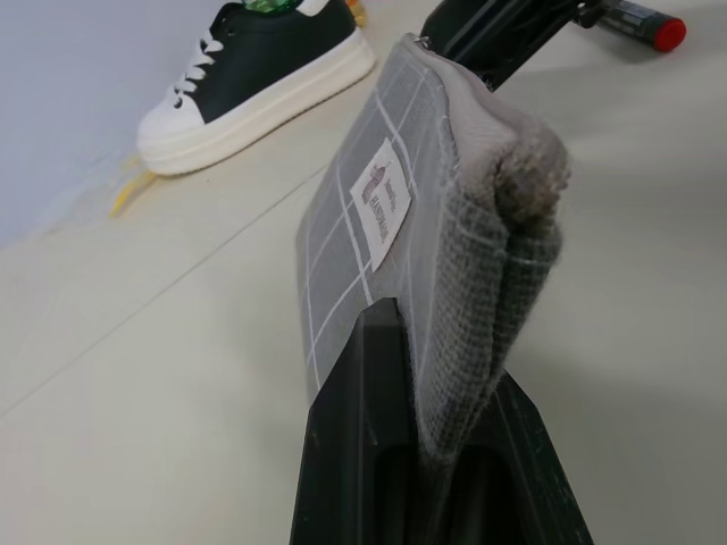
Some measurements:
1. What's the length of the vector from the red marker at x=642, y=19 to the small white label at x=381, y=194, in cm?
26.9 cm.
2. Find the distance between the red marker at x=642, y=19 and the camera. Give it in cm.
28.0 cm.
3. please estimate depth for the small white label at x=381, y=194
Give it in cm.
12.7 cm.
